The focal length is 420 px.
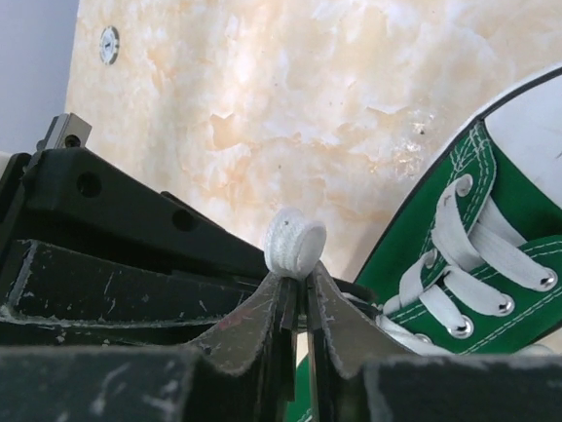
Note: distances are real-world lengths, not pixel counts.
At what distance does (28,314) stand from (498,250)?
0.492 ft

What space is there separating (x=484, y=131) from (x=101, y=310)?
154 mm

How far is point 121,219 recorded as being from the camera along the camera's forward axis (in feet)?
0.437

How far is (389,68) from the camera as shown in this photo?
0.233 m

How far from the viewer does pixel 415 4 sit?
0.720 ft

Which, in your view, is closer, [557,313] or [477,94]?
[557,313]

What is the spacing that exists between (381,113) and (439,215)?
9.5cm

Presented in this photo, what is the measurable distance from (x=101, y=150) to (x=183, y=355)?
0.504 meters

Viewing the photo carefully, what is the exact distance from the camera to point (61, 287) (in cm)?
12.1

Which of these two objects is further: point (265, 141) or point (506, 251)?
point (265, 141)

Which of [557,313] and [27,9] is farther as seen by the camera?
[27,9]

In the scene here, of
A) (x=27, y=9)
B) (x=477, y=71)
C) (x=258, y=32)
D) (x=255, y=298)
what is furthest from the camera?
(x=27, y=9)

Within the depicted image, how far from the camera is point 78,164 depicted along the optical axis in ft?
0.417

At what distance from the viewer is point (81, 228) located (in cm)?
12.9

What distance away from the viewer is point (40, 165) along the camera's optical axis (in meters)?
0.130

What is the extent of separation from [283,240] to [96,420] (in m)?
0.097

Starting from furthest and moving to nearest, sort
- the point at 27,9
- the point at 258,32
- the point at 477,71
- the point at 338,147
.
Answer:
the point at 27,9
the point at 258,32
the point at 338,147
the point at 477,71

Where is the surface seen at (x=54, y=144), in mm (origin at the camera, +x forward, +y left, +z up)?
(144, 75, 22)

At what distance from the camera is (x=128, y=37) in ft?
1.449

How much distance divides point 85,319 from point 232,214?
0.216 metres

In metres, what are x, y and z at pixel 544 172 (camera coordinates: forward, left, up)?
(0.144, -0.095, 0.014)

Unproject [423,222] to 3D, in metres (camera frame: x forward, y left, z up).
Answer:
(0.189, -0.065, -0.005)

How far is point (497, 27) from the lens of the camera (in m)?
0.191
